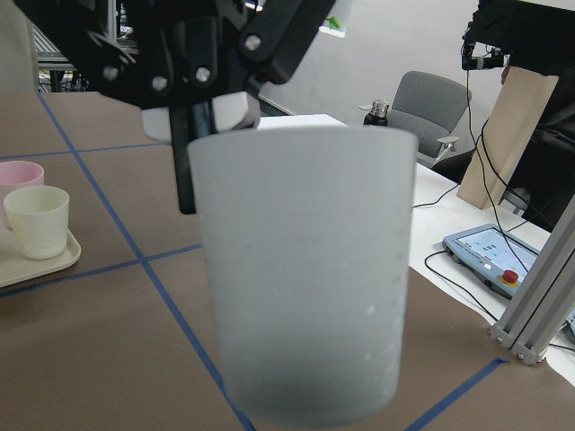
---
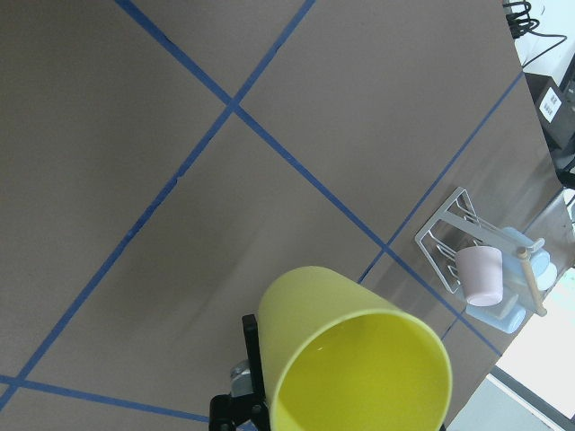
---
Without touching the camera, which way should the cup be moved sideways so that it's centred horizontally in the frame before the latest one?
right
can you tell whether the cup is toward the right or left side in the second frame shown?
right
